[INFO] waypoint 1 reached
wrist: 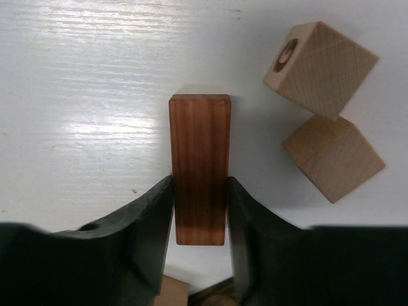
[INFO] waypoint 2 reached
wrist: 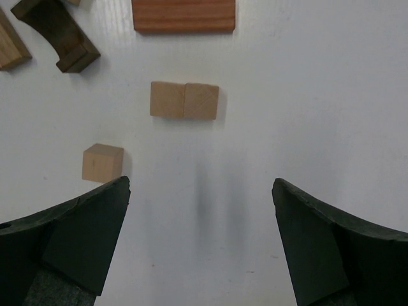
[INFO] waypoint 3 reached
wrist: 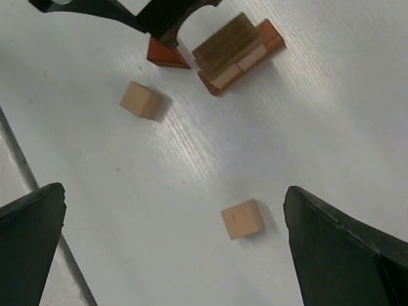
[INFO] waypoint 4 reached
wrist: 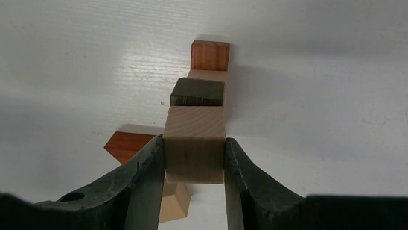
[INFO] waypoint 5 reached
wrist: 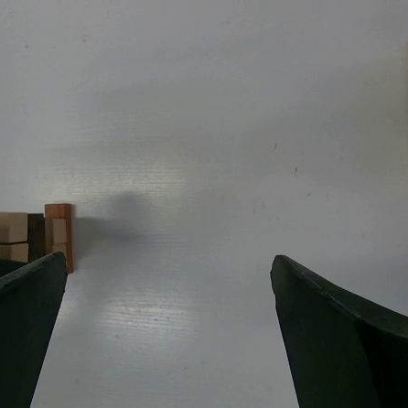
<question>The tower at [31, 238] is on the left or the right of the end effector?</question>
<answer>Going by the photo, left.</answer>
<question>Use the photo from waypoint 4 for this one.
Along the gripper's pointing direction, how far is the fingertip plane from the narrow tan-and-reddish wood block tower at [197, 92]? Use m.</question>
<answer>Estimated 0.034 metres.</answer>
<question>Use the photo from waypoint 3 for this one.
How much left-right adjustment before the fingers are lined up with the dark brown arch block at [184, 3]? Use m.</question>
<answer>0.002 metres right, approximately.</answer>
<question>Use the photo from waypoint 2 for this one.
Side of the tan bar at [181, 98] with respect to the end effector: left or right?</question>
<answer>Hmm, left.</answer>
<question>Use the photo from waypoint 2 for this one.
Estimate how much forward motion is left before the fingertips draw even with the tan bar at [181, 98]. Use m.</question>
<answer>Around 0.096 metres forward.</answer>
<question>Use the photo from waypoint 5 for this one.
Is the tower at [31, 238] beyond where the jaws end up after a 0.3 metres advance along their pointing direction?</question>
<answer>No.</answer>
